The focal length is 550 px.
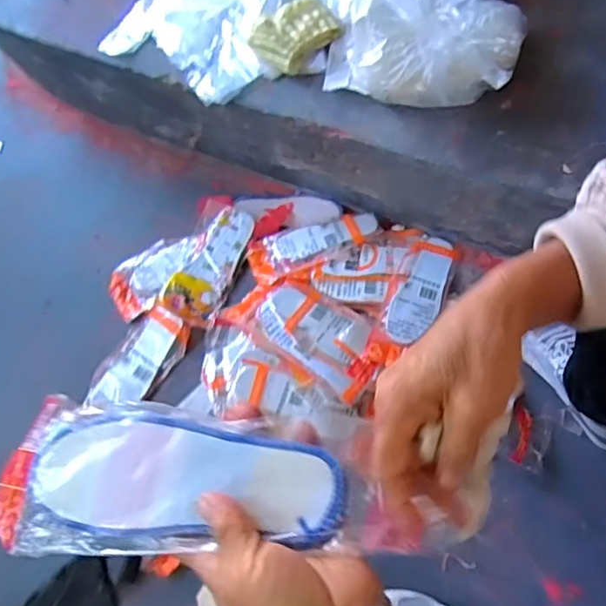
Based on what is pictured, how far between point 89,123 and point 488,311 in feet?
3.048

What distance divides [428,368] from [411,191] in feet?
1.759

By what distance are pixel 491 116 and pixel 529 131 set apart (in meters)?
0.054

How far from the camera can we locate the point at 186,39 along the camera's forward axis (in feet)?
2.635

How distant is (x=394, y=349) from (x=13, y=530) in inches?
19.53

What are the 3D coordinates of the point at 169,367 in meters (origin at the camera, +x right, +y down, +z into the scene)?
(-0.175, 0.094, 0.841)

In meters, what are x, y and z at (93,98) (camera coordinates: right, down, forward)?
(-0.309, -0.320, 0.965)

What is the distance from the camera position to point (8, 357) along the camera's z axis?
1.051m

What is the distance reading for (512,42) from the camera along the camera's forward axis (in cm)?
62.7

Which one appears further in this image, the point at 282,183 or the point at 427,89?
the point at 282,183

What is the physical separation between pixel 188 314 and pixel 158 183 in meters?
0.260

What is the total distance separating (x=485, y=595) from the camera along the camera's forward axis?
0.653 meters

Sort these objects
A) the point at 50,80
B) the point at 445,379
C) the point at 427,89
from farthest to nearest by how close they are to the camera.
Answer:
the point at 50,80 > the point at 427,89 > the point at 445,379

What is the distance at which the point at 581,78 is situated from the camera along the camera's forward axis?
2.222ft

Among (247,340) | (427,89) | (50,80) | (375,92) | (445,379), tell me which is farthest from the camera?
(50,80)

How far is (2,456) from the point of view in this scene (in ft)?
3.362

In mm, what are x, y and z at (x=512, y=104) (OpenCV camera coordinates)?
(279, -262, 681)

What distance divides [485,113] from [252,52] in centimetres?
31.9

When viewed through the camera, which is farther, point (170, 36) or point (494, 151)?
point (170, 36)

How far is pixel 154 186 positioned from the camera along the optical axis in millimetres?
984

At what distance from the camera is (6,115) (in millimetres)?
1071

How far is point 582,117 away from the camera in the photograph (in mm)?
659
